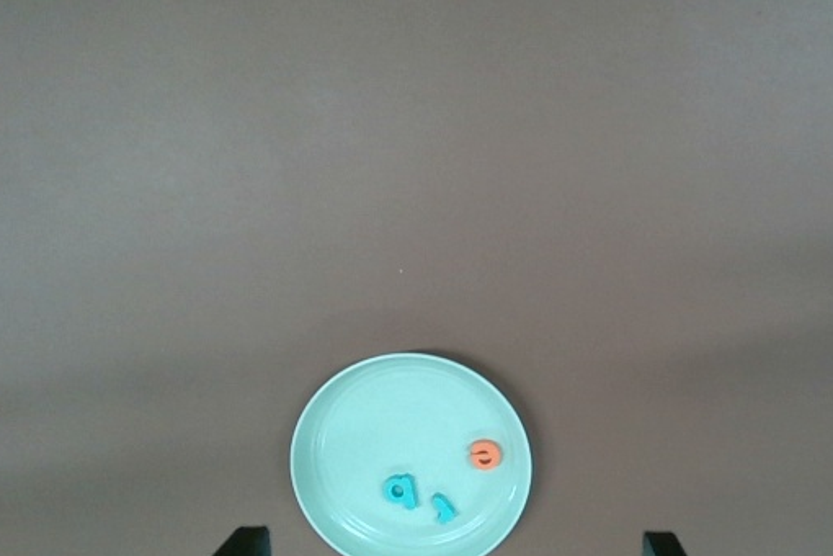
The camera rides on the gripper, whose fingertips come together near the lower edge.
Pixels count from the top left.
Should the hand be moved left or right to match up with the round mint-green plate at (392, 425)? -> left
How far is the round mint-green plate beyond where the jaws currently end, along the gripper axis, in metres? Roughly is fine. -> 0.36
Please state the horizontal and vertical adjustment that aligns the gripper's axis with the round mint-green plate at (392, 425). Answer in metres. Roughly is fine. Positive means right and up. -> (-0.08, -0.08)
